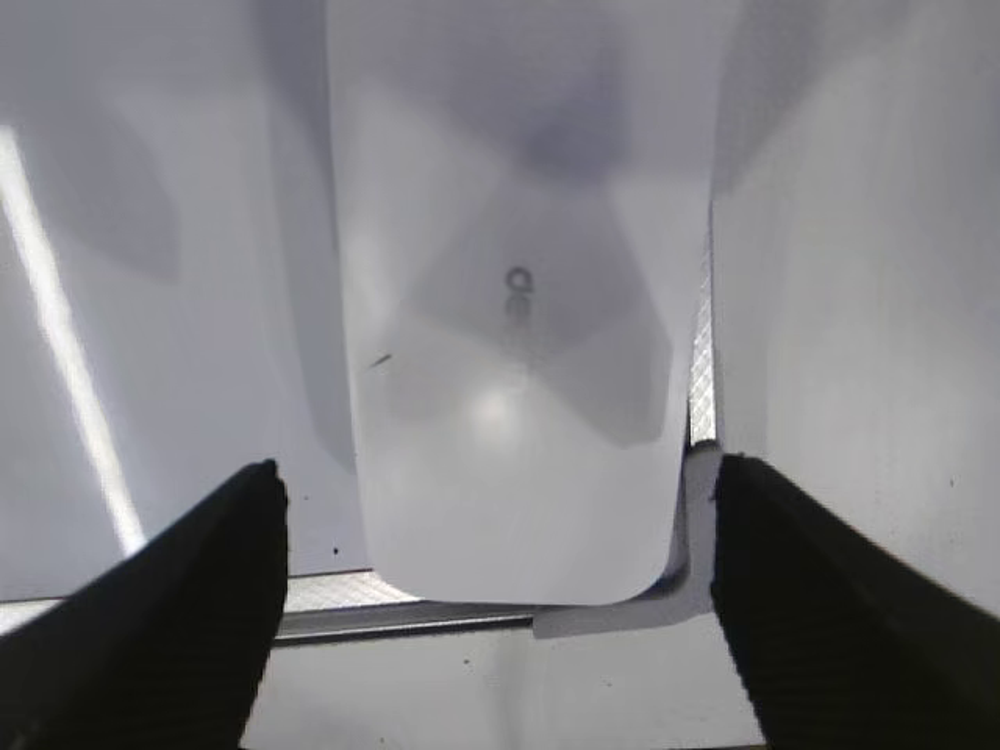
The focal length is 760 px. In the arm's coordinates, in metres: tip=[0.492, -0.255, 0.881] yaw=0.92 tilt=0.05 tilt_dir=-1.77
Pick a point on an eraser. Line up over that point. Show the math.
Eraser: at (516, 346)
Going straight down, the gripper lands at: (499, 431)
Gap right in the image ≈ 0.003 m
Gap up in the image ≈ 0.017 m
Image right, in the arm's axes = (cos(yaw), sin(yaw)) = (cos(0.92), sin(0.92)) = (0.606, 0.796)
Image up, in the arm's axes = (-sin(yaw), cos(yaw)) = (-0.796, 0.606)
Move = gap right * image right + gap up * image up = 0.003 * (0.606, 0.796) + 0.017 * (-0.796, 0.606) = (-0.012, 0.013) m
New position = tip + move = (0.492, -0.255) + (-0.012, 0.013) = (0.480, -0.242) m
Distance to move = sqrt((-0.012)^2 + 0.013^2) = 0.018 m
Lined up before the move (within 0.02 m)? 0.018 < 0.02, so yes
